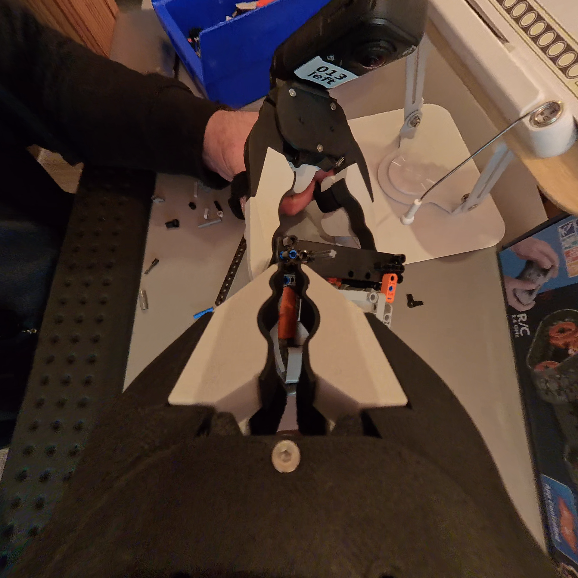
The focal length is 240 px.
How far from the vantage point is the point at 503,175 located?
310mm

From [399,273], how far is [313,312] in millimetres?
124

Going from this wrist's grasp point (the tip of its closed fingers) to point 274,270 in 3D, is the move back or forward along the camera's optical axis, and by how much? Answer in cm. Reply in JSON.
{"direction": "back", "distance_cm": 2.9}

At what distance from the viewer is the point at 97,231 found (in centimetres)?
30.3

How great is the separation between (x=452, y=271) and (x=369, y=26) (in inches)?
9.64

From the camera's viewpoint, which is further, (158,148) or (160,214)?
(160,214)

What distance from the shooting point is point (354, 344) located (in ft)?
0.264

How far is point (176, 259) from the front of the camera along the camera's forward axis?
0.310 m

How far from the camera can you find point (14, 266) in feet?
0.839

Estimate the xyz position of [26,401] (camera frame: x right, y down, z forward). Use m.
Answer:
(-0.273, 0.117, 0.252)

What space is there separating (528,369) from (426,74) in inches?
16.55

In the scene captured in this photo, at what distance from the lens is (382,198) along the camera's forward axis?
1.017ft

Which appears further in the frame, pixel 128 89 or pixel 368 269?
pixel 128 89

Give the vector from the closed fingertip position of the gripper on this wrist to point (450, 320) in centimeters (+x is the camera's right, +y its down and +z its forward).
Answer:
(17.8, 5.0, 11.5)

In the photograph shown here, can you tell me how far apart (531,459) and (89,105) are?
1.826 feet

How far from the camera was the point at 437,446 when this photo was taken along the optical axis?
0.055 meters

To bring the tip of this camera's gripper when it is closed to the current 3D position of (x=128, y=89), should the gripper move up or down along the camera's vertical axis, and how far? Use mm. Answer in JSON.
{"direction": "up", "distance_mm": 183}

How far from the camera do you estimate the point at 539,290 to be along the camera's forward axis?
0.230 meters

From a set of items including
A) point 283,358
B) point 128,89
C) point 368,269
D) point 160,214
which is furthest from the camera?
point 160,214

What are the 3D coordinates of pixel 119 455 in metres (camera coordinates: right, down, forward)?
(-0.037, 0.036, 0.053)

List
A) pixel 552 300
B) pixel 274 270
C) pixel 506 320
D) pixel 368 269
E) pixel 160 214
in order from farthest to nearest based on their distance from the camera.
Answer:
pixel 160 214 > pixel 506 320 > pixel 552 300 > pixel 368 269 > pixel 274 270

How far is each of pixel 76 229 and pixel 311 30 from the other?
0.332 m

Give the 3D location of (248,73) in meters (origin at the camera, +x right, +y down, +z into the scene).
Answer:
(-0.055, -0.293, 0.330)

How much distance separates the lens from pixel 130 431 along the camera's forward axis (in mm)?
57

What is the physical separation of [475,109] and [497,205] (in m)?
0.154

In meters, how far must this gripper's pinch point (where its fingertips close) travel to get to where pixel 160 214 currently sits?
0.263

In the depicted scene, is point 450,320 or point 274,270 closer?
point 274,270
